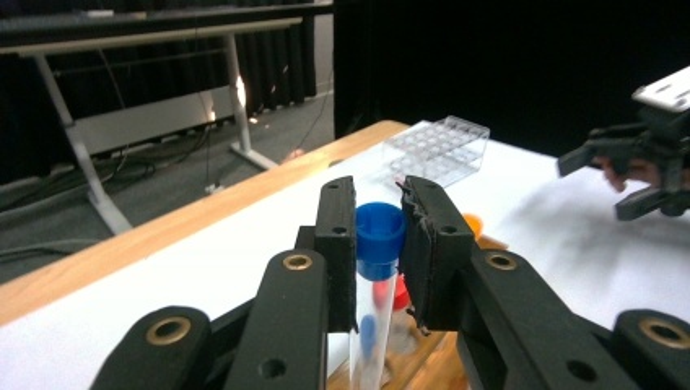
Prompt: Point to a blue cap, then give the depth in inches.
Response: x=379, y=233, 3.9 inches

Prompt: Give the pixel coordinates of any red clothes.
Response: I can't find the red clothes in this picture.

